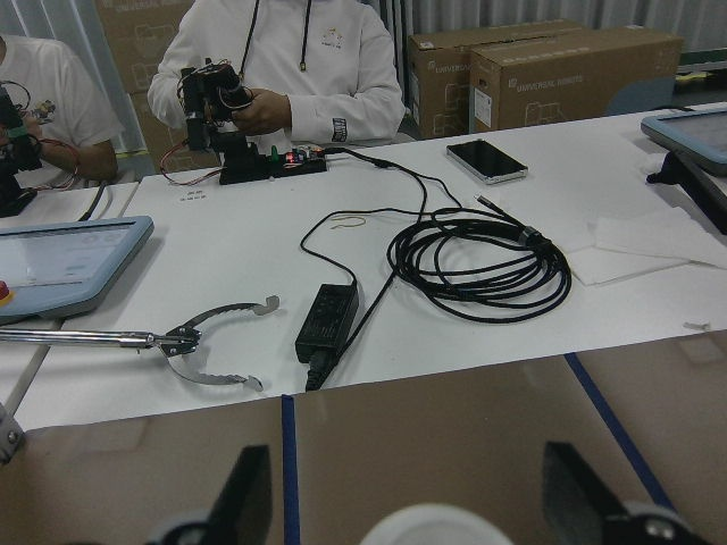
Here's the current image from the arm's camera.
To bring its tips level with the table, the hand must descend 10 inches.
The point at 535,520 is 3 inches above the table.
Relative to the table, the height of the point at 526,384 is 3 inches.
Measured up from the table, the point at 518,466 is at 3 inches.
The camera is 16 inches above the table.
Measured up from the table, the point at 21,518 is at 3 inches.
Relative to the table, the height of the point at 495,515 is 3 inches.
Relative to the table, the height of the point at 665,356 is 3 inches.
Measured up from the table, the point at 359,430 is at 3 inches.
